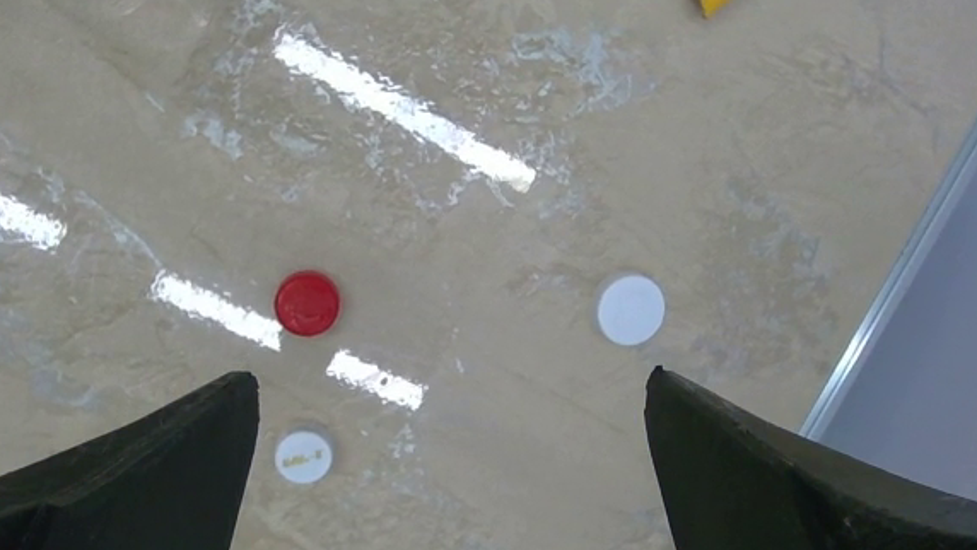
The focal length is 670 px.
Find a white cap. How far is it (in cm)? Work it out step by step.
Pixel: (631, 306)
Opposite edges: (625, 346), (637, 275)
Size in the image = √((637 - 625)² + (346 - 275)²) = 72 px
Actual size ≈ 3.9 cm
Distance = focal length · actual size / size in the image = 670 · 3.9 / 72 = 36.3 cm
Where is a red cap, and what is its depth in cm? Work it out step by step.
Pixel: (308, 299)
Opposite edges: (275, 303), (339, 303)
Size in the image = 339 - 275 = 64 px
Actual size ≈ 3.1 cm
Distance = focal length · actual size / size in the image = 670 · 3.1 / 64 = 32.5 cm
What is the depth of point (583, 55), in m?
0.34
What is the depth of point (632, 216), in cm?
36.0
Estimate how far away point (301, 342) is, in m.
0.34
